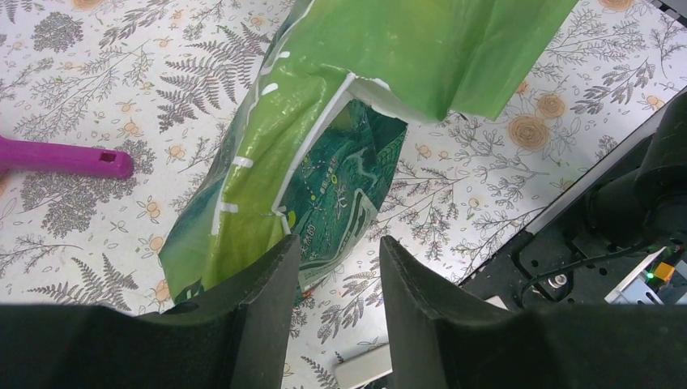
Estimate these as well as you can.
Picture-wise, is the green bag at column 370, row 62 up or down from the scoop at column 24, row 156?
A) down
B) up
B)
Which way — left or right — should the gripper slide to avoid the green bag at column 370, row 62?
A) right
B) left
B)
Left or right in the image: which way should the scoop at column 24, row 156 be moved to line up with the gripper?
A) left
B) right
B)
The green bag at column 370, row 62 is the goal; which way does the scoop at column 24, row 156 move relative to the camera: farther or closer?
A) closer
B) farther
A)
